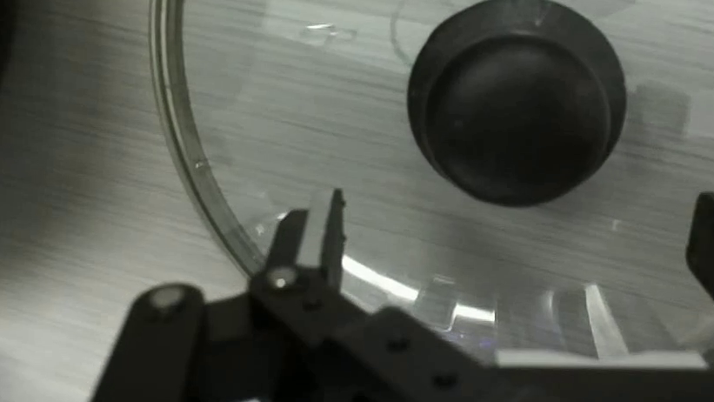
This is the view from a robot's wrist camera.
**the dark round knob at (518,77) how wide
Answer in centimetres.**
5.5

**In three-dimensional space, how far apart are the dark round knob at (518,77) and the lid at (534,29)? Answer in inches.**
0.5

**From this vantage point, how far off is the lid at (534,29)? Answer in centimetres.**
15.7

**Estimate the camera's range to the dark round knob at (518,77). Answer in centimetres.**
15.3

